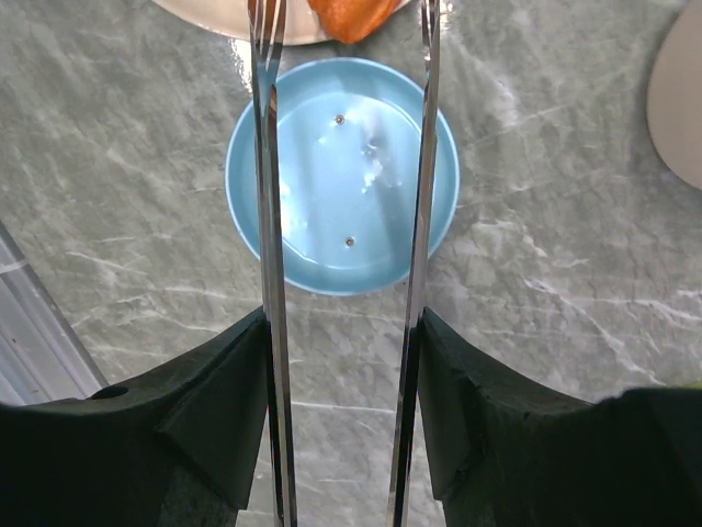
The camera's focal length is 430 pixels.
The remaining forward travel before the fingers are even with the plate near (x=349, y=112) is 11.8 cm.
